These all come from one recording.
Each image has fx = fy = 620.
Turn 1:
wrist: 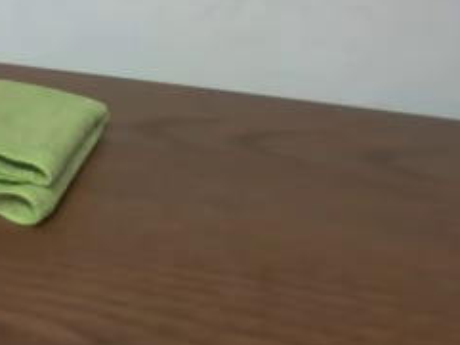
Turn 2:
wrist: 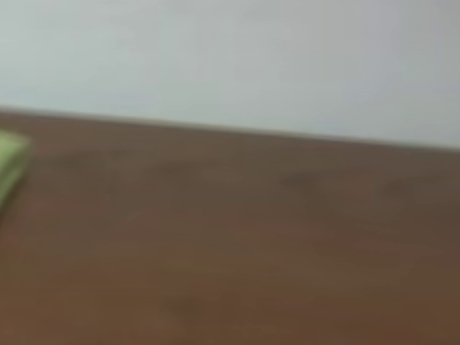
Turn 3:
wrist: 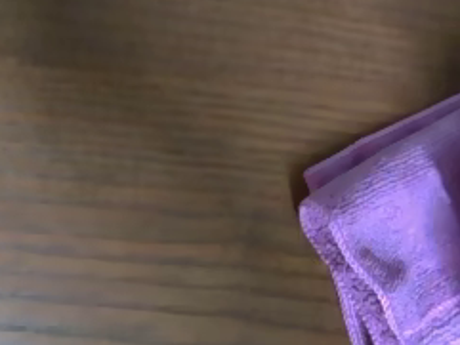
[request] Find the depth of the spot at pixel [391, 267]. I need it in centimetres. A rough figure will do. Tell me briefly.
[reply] The depth of the spot at pixel [391, 267] is 26 centimeters.
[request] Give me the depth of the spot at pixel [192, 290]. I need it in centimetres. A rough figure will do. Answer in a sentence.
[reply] The camera's distance to the spot at pixel [192, 290] comes out to 27 centimeters.
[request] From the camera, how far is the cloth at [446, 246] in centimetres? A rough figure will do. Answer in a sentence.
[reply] In camera coordinates, the cloth at [446, 246] has a depth of 27 centimeters.
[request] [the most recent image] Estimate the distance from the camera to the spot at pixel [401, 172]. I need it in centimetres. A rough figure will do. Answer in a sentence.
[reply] Along the camera's viewing axis, the spot at pixel [401, 172] is 26 centimeters out.
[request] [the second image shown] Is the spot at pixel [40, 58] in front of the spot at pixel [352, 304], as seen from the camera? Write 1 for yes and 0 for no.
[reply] 0
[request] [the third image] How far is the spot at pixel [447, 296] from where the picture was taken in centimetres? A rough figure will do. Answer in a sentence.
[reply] From the look of it, the spot at pixel [447, 296] is 27 centimeters from the camera.
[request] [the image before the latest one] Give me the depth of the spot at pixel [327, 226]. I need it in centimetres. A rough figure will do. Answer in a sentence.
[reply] The z-distance from the camera to the spot at pixel [327, 226] is 51 centimeters.
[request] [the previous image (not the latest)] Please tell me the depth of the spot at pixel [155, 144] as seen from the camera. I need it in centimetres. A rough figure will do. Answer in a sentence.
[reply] Along the camera's viewing axis, the spot at pixel [155, 144] is 59 centimeters out.
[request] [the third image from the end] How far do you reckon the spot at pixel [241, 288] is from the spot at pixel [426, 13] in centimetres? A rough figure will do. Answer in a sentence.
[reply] The Euclidean distance from the spot at pixel [241, 288] to the spot at pixel [426, 13] measures 38 centimeters.
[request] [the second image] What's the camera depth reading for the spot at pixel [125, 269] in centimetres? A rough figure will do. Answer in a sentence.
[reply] Along the camera's viewing axis, the spot at pixel [125, 269] is 41 centimeters out.
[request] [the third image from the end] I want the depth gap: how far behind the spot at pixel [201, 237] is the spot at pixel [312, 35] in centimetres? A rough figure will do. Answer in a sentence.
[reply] Taking the spot at pixel [201, 237] as the reference, the spot at pixel [312, 35] is farther away by 21 centimeters.
